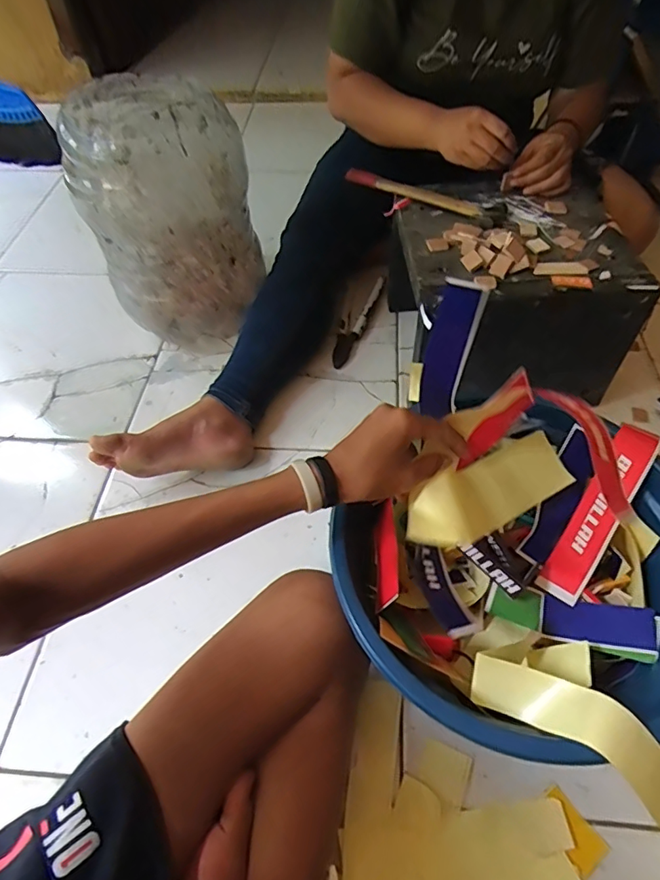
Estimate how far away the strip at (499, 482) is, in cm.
49.4
